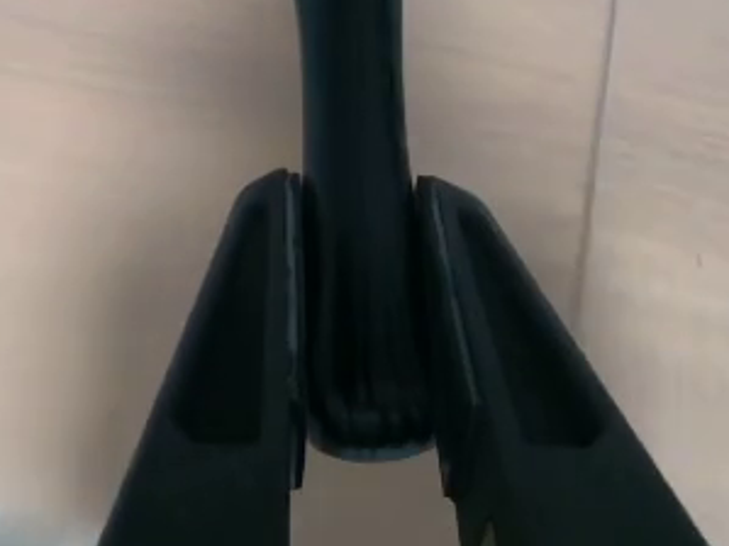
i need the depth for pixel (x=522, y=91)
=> 0.223 m.
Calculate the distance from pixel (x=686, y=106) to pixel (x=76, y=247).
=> 0.168 m.
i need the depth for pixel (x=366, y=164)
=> 0.125 m.
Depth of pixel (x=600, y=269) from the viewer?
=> 0.201 m.
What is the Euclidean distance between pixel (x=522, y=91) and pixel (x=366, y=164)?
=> 0.112 m.
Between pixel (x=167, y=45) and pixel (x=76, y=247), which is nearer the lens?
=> Pixel (x=76, y=247).
